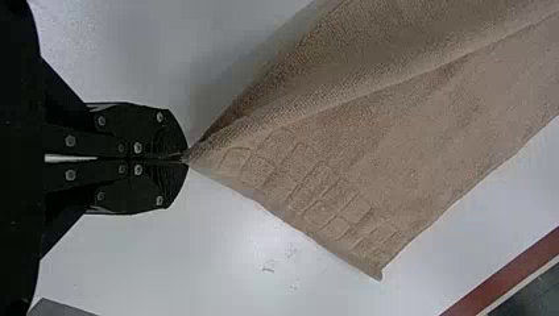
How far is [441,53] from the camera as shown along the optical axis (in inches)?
9.24

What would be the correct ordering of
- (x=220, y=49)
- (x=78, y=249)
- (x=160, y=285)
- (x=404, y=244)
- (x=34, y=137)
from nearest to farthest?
1. (x=34, y=137)
2. (x=220, y=49)
3. (x=78, y=249)
4. (x=160, y=285)
5. (x=404, y=244)

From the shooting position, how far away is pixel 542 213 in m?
0.40

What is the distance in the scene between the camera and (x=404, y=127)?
0.26 metres

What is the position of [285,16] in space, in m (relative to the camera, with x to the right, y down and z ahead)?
(0.001, -0.101, 0.206)

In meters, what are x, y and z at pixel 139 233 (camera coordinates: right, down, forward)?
(-0.129, 0.069, 0.254)

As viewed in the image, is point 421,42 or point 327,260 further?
point 327,260

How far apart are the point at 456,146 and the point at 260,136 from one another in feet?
0.66

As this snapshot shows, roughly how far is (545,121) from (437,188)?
0.476 ft

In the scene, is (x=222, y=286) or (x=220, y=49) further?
(x=222, y=286)

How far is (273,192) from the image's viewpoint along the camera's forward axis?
25.0 centimetres

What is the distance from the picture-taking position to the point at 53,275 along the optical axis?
0.25 meters

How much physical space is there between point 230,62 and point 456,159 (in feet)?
0.81

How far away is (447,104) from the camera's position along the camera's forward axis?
267mm

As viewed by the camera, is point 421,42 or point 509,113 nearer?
point 421,42

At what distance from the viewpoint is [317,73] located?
21.5cm

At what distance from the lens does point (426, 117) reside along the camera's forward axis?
26.3 centimetres

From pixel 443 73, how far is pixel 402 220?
0.16 meters

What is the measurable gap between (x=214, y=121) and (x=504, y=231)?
418 mm

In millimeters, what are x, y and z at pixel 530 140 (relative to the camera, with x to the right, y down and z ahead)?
(284, -19, 326)

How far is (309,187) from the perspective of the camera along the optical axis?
0.26 meters

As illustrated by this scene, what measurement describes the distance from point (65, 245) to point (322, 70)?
0.26 metres

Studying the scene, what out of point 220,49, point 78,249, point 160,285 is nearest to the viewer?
point 220,49
